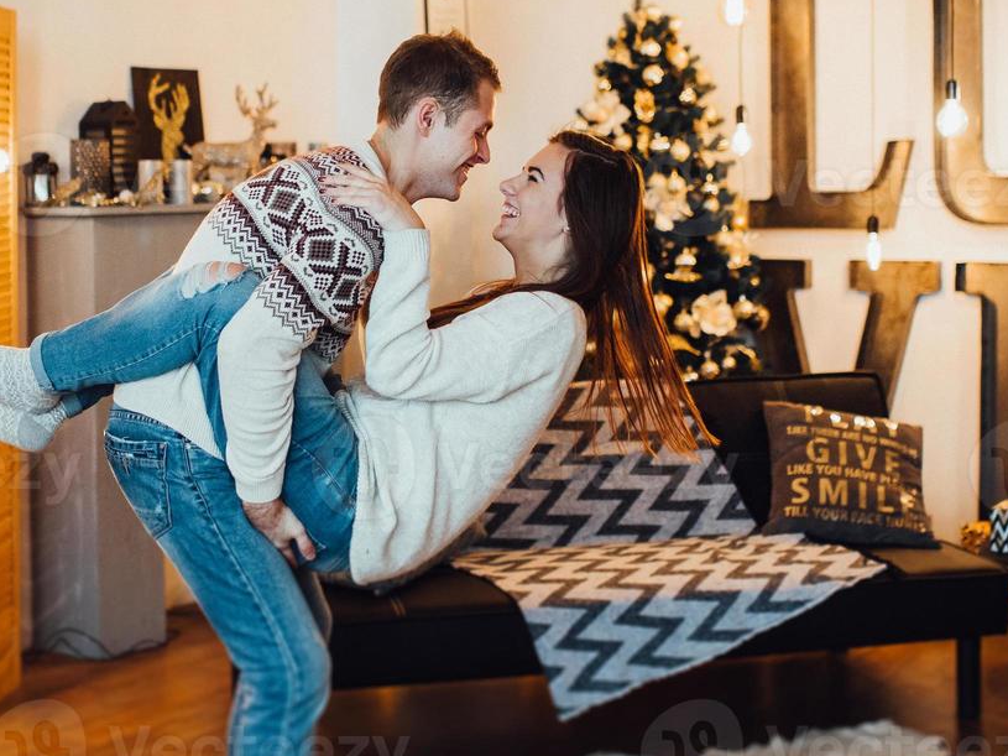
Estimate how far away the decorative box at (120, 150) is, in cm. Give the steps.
Opposite edges: (107, 100), (114, 194)
Real size: about 29.8 cm
Apparent size = sqrt((114 - 107)^2 + (194 - 100)^2) = 94 px
Focal length: about 1550 px
Depth = focal length * real size / apparent size = 1550 * 29.8 / 94 = 491.4 cm
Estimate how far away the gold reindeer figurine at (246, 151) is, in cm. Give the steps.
Opposite edges: (273, 92), (200, 191)
Real size: about 39.9 cm
Apparent size = sqrt((273 - 200)^2 + (191 - 92)^2) = 123 px
Depth = focal length * real size / apparent size = 1550 * 39.9 / 123 = 502.8 cm
